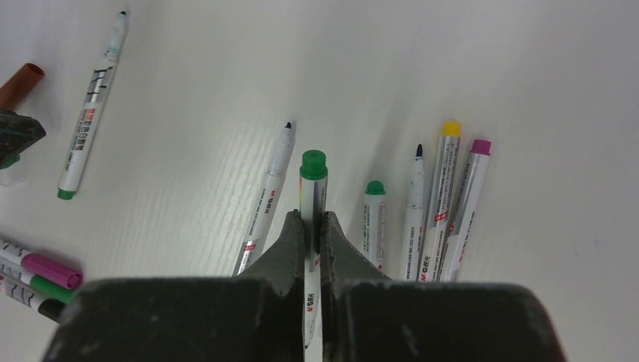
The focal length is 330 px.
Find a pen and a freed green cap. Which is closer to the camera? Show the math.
Pen: pixel (102, 73), depth ≈ 21.6 cm
Freed green cap: pixel (313, 171), depth ≈ 11.6 cm
Compare the depths: 11.6 < 21.6
Answer: freed green cap
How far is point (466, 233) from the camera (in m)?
0.186
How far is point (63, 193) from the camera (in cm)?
22.3
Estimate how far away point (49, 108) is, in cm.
22.5
